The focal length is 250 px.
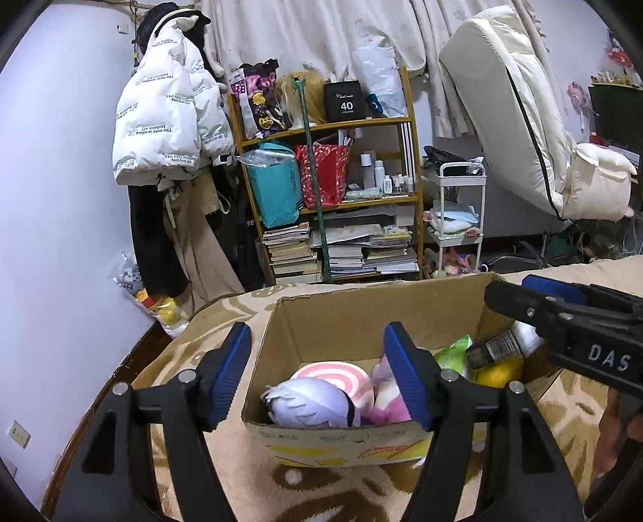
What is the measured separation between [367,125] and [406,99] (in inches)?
7.69

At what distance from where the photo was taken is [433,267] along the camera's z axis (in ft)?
3.43

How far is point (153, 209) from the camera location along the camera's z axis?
0.76m

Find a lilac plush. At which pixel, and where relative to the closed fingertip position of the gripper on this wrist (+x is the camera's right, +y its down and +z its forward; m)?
[309, 406], offset (-0.005, 0.055, 0.006)

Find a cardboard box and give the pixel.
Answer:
[361, 317]

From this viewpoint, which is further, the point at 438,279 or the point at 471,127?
the point at 471,127

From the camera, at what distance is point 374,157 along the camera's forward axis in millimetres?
1005

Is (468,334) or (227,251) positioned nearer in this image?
(468,334)

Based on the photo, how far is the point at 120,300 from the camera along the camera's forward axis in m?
0.82

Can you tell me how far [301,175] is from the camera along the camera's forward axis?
0.93m

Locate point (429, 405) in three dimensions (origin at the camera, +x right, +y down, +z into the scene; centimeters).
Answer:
(3.3, 4.3, 6.0)

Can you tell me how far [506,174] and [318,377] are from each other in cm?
100.9

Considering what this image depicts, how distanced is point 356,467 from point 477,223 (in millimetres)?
928

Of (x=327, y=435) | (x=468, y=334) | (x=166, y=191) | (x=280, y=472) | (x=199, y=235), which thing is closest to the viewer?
(x=327, y=435)

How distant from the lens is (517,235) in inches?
46.71

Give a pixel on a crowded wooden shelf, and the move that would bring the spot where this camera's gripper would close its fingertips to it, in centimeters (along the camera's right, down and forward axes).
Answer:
(333, 192), offset (6.0, -30.5, 81.4)

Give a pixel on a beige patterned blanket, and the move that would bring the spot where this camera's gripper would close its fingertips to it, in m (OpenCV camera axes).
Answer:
(225,461), offset (-0.098, 0.178, 0.056)

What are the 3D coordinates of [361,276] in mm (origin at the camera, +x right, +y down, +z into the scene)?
(192, 61, 1081)

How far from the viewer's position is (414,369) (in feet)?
0.24

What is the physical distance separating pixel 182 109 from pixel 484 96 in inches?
40.66

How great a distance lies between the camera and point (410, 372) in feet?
0.25
